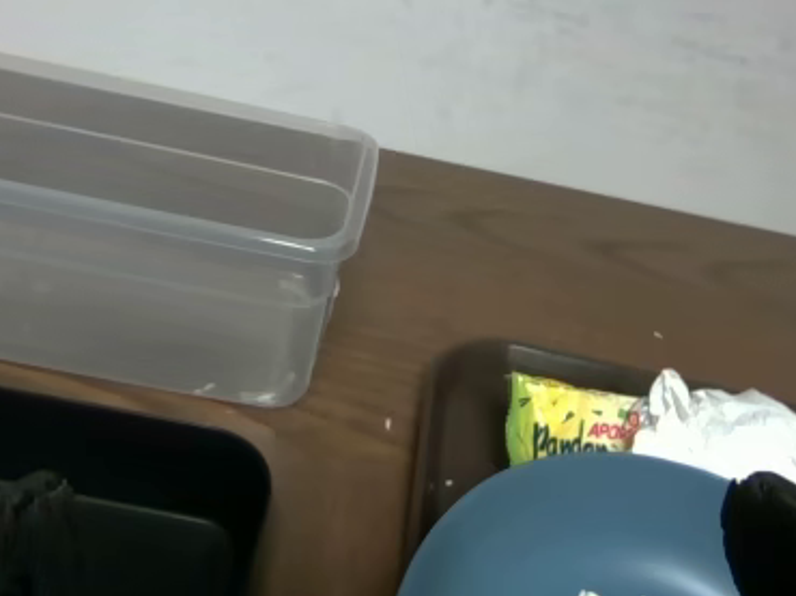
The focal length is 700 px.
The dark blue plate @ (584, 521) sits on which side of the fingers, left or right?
Right, as far as I can tell.

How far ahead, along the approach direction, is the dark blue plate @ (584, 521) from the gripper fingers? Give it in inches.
I'd say 5.4 inches.

